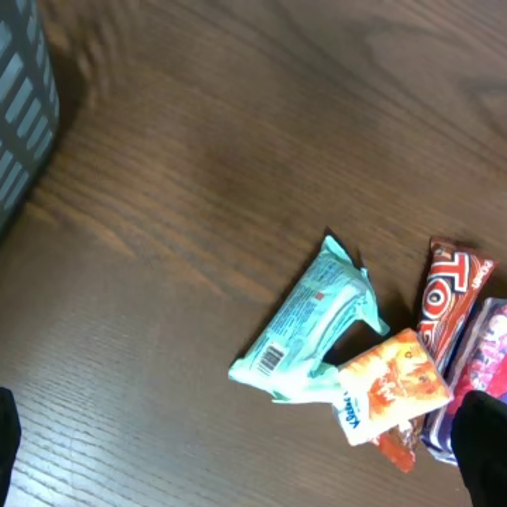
How far left/right must the TCP travel to sit in line with the packet at (331,300) (centimetres)? Round it.
7cm to the right
How far is it, along the gripper's heading, from the fingertips to the packet at (331,300) (centimetres)? Round it.
About 20cm
